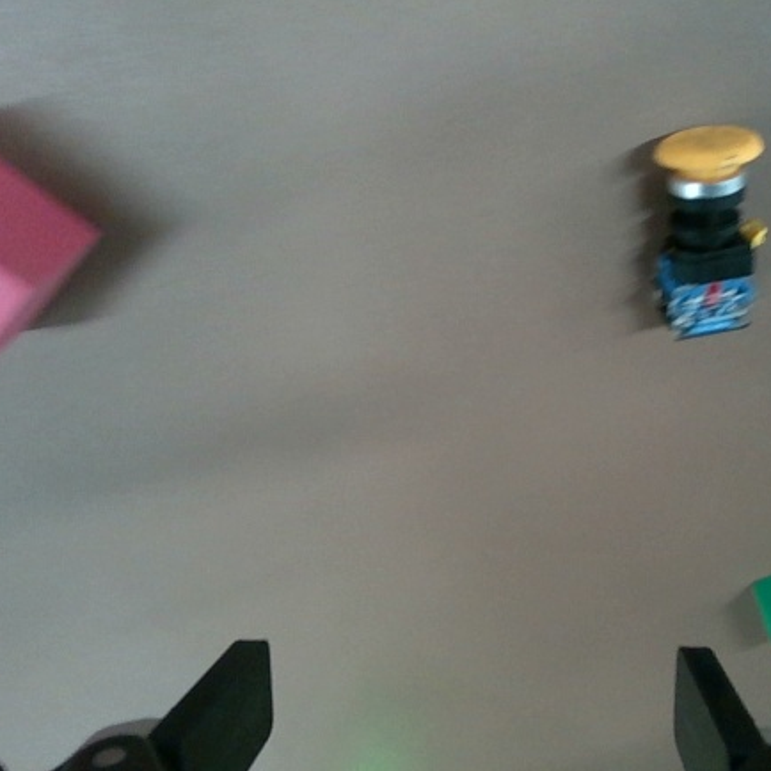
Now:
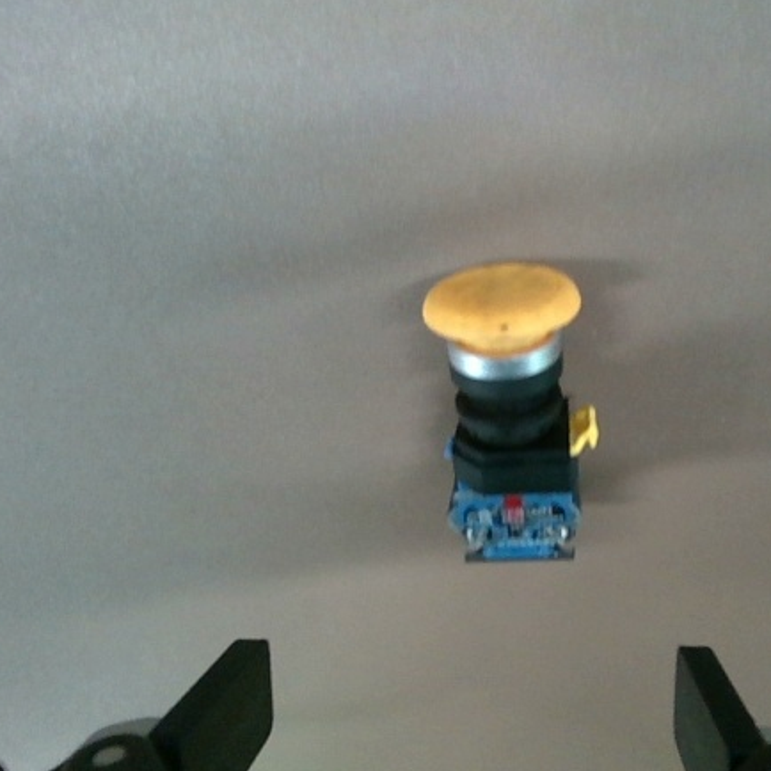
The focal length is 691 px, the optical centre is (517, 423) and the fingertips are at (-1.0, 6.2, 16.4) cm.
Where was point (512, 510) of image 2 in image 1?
[713, 295]
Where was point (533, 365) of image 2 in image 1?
[729, 189]
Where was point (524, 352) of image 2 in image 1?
[728, 178]
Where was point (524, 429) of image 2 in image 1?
[722, 234]
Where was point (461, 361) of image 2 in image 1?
[680, 189]
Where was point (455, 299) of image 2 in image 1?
[677, 146]
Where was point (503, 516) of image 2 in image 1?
[707, 300]
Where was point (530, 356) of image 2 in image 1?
[727, 183]
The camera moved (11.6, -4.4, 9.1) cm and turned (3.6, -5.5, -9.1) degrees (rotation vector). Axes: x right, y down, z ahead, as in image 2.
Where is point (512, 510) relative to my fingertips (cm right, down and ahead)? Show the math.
Same point in image 1: (713, 295)
Lens distortion: small
With the camera's turn undone = (713, 295) rotated by (-3.6, 5.5, 9.1) degrees = (800, 374)
Disparity in x = 800 − 512 = 288 px
Pixels from centre = 800 − 517 = 283 px
Depth = (focal length × move right − pixels from centre × move ahead) / disparity = (691 × 11.6 − 283 × 9.1) / 288 = (8015.6 − 2575.3) / 288 = 5440.3 / 288 = 18.9 cm
Right of the camera = (x − centre x) × depth / focal length = (512 − 517) × 18.9 / 691 = -0.1 cm
Down from the camera = (y − centre y) × depth / focal length = (510 − 423) × 18.9 / 691 = 2.4 cm
Offset = (right, down, depth) − fingertips = (-0.1, 2.4, 18.9) − (-1.0, 6.2, 16.4) = (0.9, -3.8, 2.5) cm
Between the fingers? no
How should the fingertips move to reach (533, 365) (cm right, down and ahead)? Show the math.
Same point in image 1: (729, 189)
Lens distortion: small
With the camera's turn undone = (729, 189) rotated by (-3.6, 5.5, 9.1) degrees = (831, 271)
Disparity in x = 831 − 533 = 298 px
Pixels from centre = 831 − 517 = 314 px
Depth = (focal length × move right − pixels from centre × move ahead) / disparity = (691 × 11.6 − 314 × 9.1) / 298 = (8015.6 − 2857.4) / 298 = 5158.2 / 298 = 17.3 cm
Right of the camera = (x − centre x) × depth / focal length = (533 − 517) × 17.3 / 691 = 0.4 cm
Down from the camera = (y − centre y) × depth / focal length = (365 − 423) × 17.3 / 691 = -1.5 cm
Offset = (right, down, depth) − fingertips = (0.4, -1.5, 17.3) − (-1.0, 6.2, 16.4) = (1.4, -7.7, 0.9) cm
Between the fingers? no
